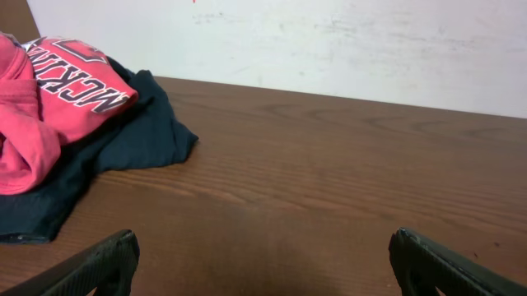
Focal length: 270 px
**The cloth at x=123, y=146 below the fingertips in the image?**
no

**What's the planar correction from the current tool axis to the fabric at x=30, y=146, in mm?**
left by 222 millimeters, then down by 37 millimeters

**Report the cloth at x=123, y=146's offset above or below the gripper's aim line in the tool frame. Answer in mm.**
down by 76 millimeters

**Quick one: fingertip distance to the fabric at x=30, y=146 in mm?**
273 millimeters

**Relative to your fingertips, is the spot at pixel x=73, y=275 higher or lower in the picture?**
lower

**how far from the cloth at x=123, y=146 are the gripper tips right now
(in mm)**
308 millimeters

